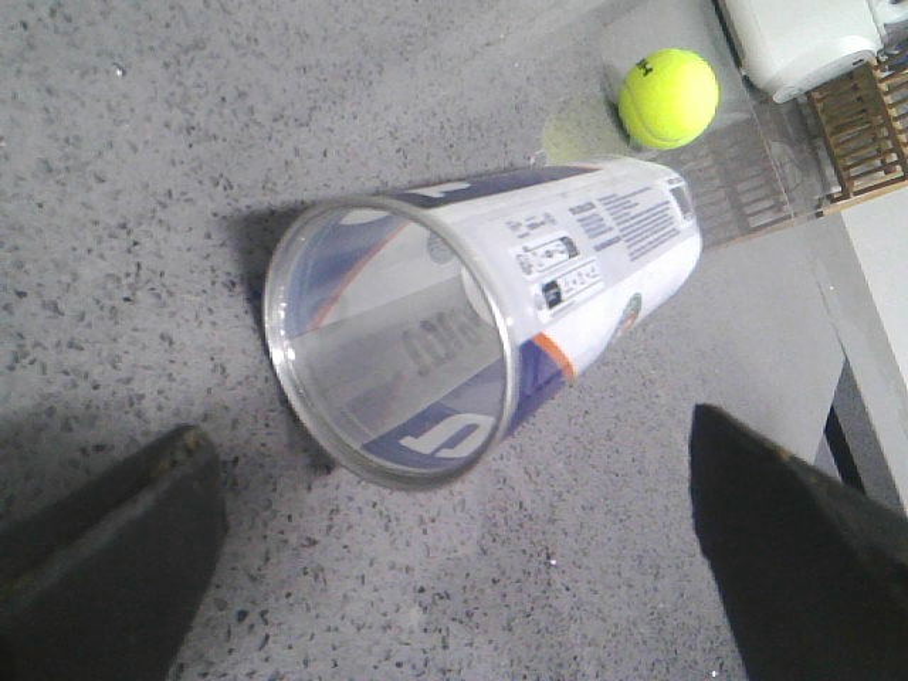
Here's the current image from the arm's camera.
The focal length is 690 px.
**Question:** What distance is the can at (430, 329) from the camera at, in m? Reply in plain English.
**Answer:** From where the picture was taken, the can at (430, 329) is about 0.248 meters away.

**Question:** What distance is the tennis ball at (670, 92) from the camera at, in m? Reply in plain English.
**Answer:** From where the picture was taken, the tennis ball at (670, 92) is about 0.457 meters away.

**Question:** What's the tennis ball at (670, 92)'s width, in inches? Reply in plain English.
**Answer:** The true width of the tennis ball at (670, 92) is 2.6 inches.

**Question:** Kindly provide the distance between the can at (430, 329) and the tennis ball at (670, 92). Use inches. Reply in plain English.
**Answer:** The direct distance between the can at (430, 329) and the tennis ball at (670, 92) works out to 11.7 inches.

